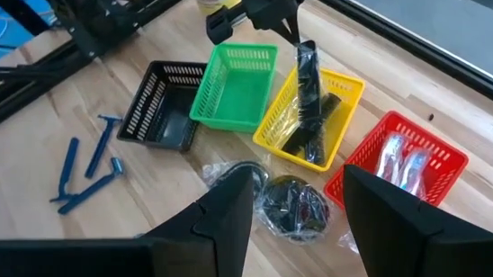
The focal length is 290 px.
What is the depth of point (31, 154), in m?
0.520
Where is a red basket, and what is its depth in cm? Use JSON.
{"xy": [447, 162], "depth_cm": 37.8}
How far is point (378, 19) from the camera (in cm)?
53.6
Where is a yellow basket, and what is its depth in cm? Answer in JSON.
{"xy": [345, 85], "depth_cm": 44.6}
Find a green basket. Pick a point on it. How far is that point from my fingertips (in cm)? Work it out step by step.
Where the fingertips would meet: at (302, 175), depth ≈ 10.9 cm
Green basket: at (229, 102), depth ≈ 51.2 cm
Ahead = object depth − fingertip depth = 51.2 − 10.9 = 40.3 cm
Right of the fingertips ≈ -8.8 cm
Down from the fingertips ≈ -5.8 cm
Distance = √(ahead² + right² + down²) = √(40.3² + (-8.8)² + (-5.8)²) = 41.7 cm
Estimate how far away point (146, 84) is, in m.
0.495
